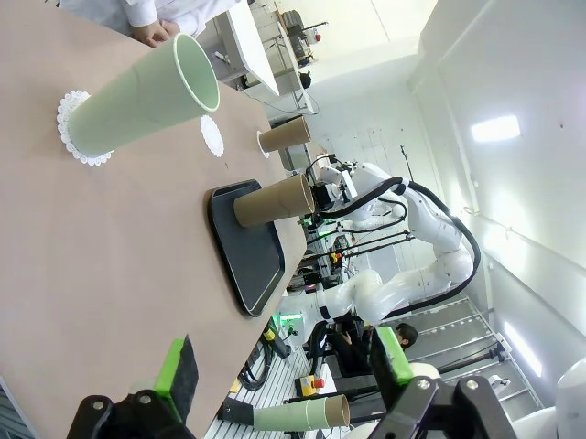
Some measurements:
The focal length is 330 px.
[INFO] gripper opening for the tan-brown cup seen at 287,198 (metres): 0.067
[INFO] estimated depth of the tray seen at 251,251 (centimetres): 77.5
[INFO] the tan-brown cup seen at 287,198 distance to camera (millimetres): 648
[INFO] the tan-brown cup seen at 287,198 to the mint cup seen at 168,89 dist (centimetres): 40.9
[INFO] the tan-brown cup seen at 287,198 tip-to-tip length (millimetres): 166
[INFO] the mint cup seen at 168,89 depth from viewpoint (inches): 10.2
